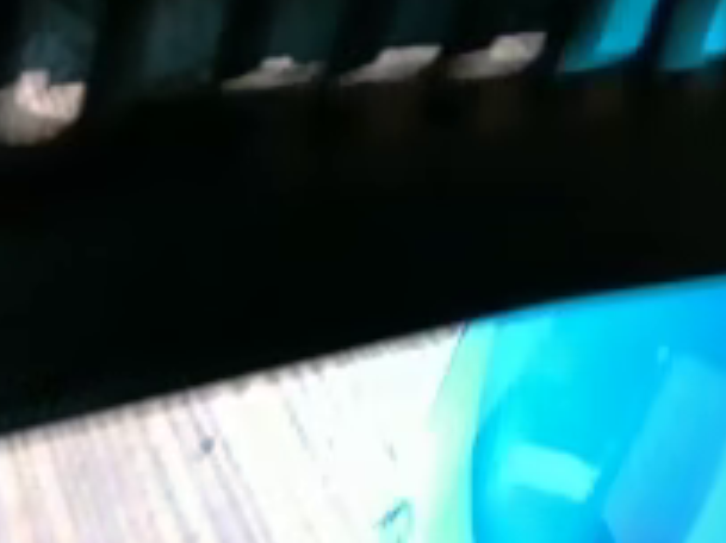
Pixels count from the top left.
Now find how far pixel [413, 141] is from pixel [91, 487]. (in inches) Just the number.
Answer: 8.4
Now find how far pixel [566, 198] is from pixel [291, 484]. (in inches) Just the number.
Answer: 5.6
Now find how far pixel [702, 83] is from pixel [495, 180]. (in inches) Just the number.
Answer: 0.4
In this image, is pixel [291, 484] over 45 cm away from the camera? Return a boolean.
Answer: False
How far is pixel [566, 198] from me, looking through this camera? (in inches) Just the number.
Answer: 2.0
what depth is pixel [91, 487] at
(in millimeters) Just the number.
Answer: 246
